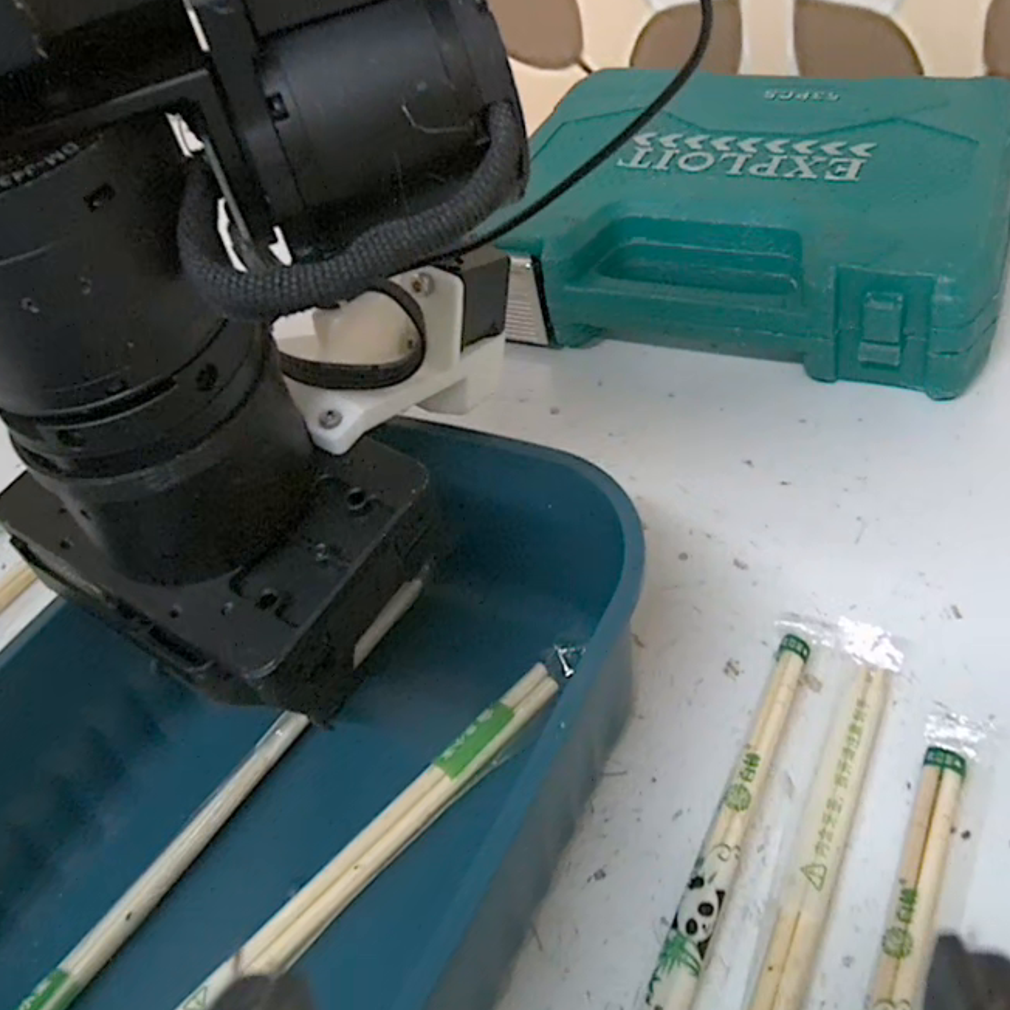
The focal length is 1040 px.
From the camera, how far is the smooth plastic tray located at 34,798?
approximately 31.5 cm
Teleop here, how wide is the green tool case so I can set the jaws?
approximately 19.2 cm
